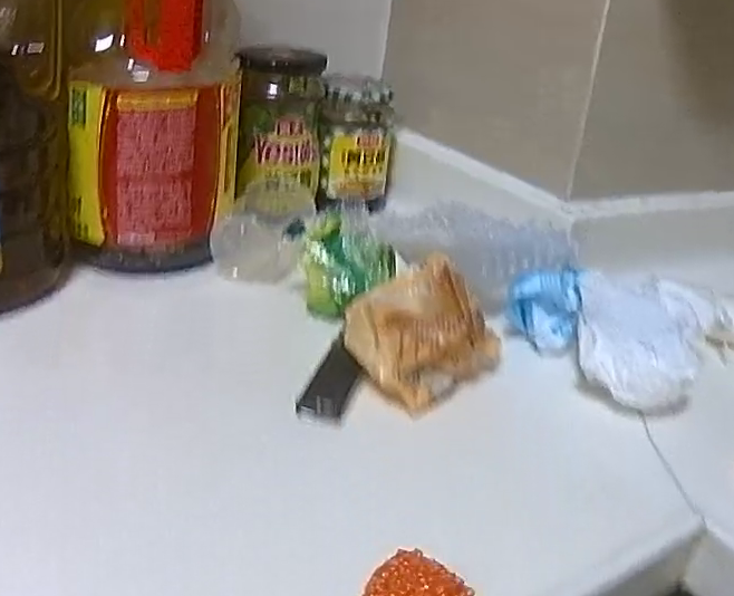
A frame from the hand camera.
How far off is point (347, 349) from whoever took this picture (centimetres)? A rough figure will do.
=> 43 centimetres.
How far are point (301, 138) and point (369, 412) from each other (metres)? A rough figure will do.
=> 0.27 metres.
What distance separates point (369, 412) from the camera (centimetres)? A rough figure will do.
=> 40 centimetres.
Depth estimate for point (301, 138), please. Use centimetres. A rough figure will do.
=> 60 centimetres.
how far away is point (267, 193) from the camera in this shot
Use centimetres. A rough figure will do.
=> 58 centimetres.
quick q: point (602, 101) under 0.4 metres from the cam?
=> No.
